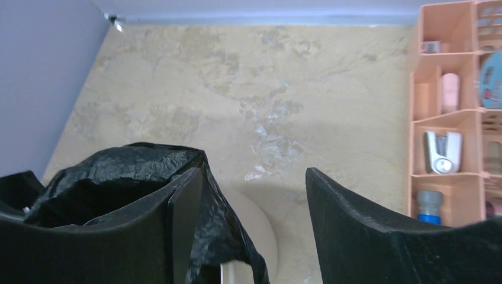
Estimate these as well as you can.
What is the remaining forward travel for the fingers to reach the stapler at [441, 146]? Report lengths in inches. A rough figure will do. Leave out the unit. 5
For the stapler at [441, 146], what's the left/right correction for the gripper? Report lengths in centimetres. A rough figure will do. right 25
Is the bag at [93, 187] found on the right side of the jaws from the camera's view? No
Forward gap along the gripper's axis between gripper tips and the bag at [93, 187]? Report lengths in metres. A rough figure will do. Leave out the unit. 0.04
